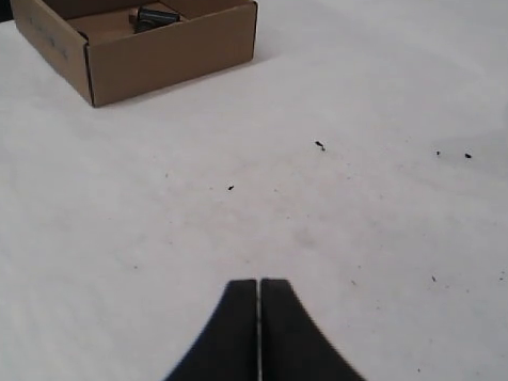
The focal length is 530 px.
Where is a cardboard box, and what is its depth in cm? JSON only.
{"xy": [140, 72], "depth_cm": 38.7}
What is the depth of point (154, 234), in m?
0.288
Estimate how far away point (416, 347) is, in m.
0.246
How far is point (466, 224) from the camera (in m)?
0.313
